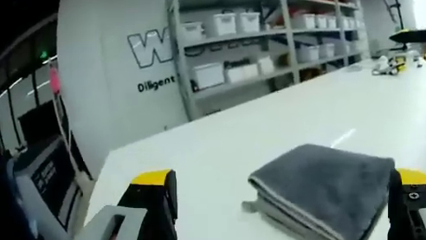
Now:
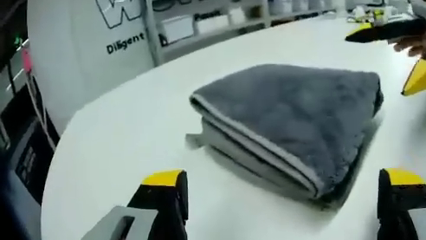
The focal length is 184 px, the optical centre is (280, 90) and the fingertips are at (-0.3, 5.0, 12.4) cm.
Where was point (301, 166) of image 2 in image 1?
[334, 233]
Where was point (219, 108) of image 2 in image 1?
[273, 189]
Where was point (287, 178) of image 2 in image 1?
[323, 239]
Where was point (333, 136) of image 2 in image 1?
[355, 213]
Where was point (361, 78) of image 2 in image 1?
[379, 164]
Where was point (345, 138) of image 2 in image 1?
[363, 214]
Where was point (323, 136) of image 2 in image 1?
[349, 213]
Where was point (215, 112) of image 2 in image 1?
[269, 191]
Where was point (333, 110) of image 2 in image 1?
[357, 193]
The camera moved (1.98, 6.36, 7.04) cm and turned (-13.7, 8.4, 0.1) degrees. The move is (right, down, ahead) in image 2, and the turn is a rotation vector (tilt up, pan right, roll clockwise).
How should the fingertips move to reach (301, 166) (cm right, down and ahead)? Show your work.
Match in image 1: (334, 233)
Lens distortion: too large to triangulate
Depth ≈ 12.4 cm
Right of the camera ≈ 1.5 cm
Down from the camera ≈ 5.4 cm
From the fingertips = (right, down, depth) − fingertips = (1.5, 5.4, 12.4) − (-0.3, 5.0, 12.4) = (1.8, 0.4, 0.0) cm
Is that point where the fingertips would close? yes
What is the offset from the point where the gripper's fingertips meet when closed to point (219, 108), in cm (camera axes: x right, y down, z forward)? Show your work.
Match in image 1: (273, 189)
Lens distortion: too large to triangulate
Depth ≈ 18.8 cm
Right of the camera ≈ -6.5 cm
Down from the camera ≈ 1.9 cm
From the fingertips = (right, down, depth) − fingertips = (-6.5, 1.9, 18.8) − (-0.3, 5.0, 12.4) = (-6.2, -3.1, 6.4) cm
Is that point where the fingertips would close? no
